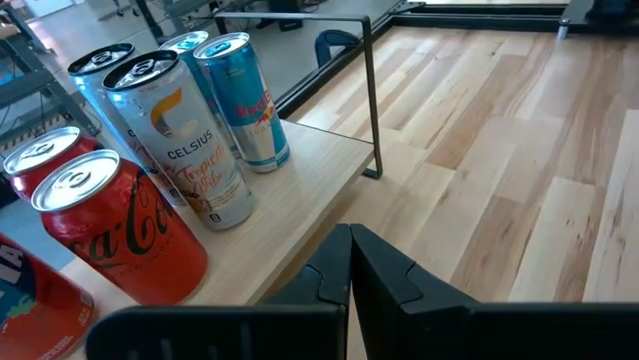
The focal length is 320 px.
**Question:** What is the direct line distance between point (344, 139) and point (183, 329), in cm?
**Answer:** 34.8 centimeters

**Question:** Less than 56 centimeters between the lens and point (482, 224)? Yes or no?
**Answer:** yes

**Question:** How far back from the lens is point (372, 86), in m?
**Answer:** 0.307 meters

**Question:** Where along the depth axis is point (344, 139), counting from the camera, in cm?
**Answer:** 37.4 centimeters

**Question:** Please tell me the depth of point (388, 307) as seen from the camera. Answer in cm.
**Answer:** 6.4 centimeters

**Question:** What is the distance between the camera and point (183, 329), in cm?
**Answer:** 3.5 centimeters

